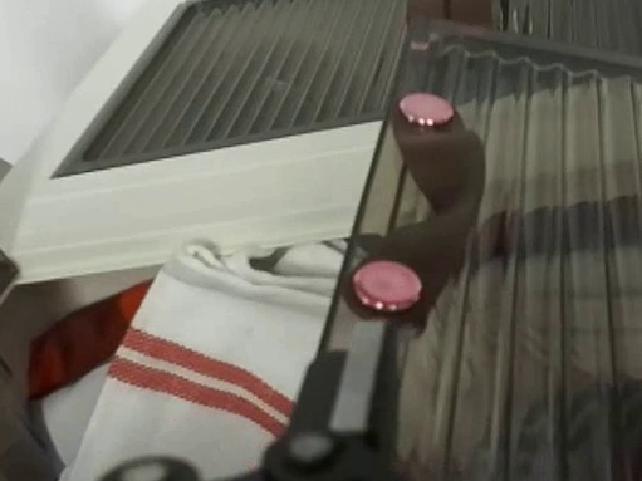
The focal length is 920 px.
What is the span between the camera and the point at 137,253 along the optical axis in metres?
0.417

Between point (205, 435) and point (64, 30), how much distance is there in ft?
1.358

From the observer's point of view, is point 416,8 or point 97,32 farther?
point 97,32

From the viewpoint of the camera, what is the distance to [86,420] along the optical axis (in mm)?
466

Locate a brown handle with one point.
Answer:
(452,176)

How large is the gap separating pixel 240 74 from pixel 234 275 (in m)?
0.173

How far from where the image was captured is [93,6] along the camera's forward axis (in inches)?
28.69

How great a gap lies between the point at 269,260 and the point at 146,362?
79mm

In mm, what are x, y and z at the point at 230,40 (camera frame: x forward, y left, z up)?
(574, 53, 120)

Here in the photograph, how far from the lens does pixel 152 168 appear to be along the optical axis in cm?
46.6

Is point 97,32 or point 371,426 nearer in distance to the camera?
point 371,426

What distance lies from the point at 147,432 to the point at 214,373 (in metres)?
0.041

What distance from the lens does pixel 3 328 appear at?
1.586 feet

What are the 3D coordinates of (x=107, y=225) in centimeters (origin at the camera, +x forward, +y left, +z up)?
(44.1, 9.5, 0.7)

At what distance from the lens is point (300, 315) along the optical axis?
1.333 ft

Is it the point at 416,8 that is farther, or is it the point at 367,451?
the point at 416,8

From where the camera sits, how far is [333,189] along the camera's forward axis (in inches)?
15.44

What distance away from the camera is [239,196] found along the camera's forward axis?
416 mm
